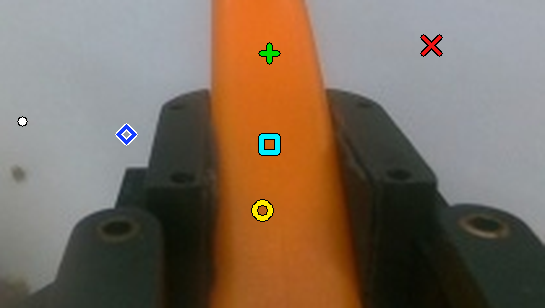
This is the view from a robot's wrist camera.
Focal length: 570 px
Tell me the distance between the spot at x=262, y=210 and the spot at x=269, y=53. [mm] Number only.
25
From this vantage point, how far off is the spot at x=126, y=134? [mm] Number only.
206
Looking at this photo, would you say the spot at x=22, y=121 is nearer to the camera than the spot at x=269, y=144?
No
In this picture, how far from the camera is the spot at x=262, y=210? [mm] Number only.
85
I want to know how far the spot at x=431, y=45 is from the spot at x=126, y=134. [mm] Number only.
139
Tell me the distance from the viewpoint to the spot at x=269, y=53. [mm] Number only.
90
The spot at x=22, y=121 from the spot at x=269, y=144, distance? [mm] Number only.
150
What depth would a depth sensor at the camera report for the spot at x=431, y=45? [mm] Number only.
255
